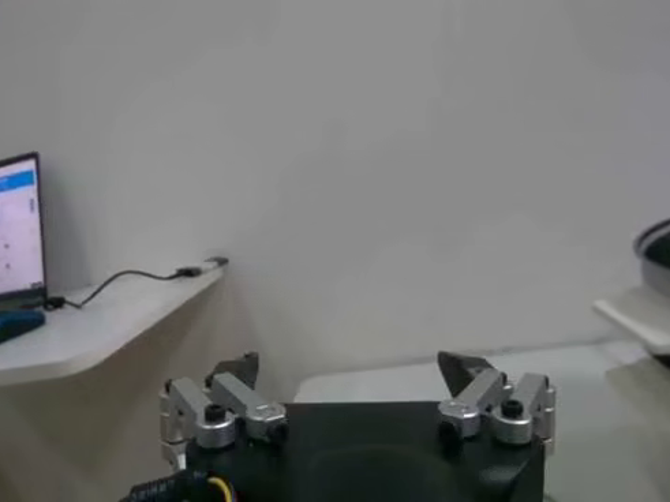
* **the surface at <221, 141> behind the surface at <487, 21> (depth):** 11.3 centimeters
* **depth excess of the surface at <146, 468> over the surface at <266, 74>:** 17.6 centimeters
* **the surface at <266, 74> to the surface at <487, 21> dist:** 31.6 centimeters
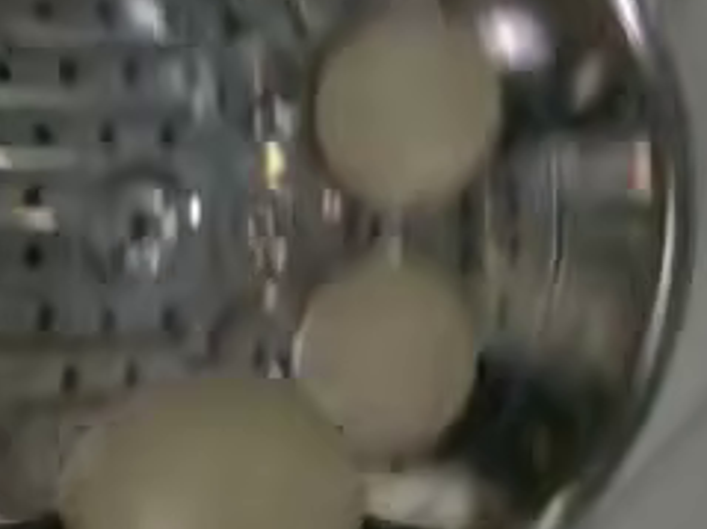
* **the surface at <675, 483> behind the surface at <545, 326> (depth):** 28.0 centimeters
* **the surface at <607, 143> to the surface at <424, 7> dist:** 8.8 centimeters
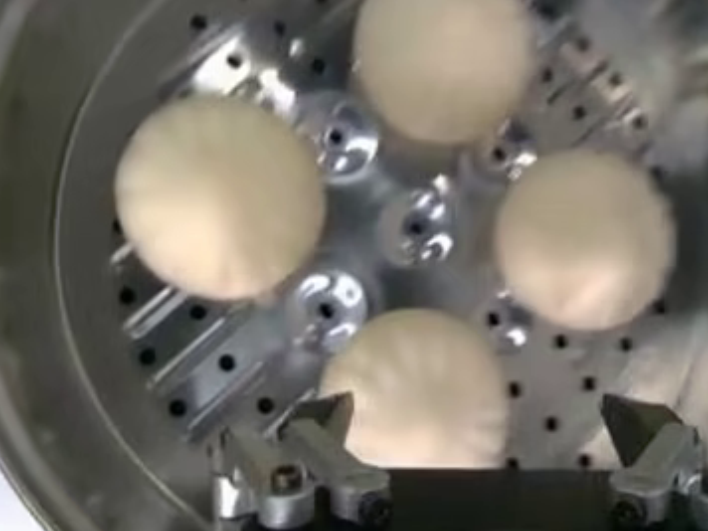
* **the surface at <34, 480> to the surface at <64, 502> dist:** 1.0 centimeters
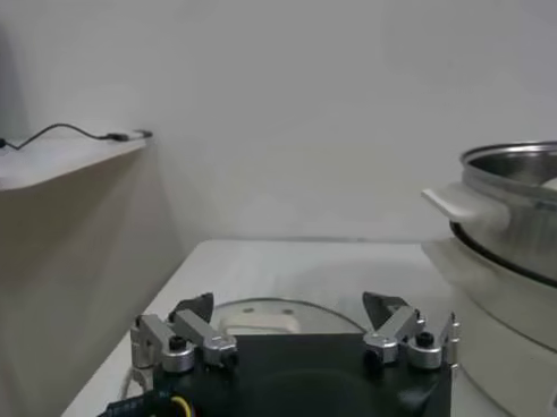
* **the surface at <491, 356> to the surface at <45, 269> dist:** 89.4 centimeters
